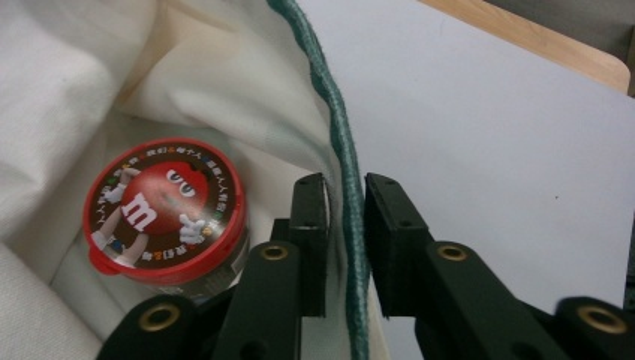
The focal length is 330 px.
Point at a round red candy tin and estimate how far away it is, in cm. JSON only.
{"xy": [166, 206], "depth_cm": 13.2}
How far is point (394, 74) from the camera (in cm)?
29.2
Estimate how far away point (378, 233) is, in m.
0.084
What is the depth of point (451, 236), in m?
0.221
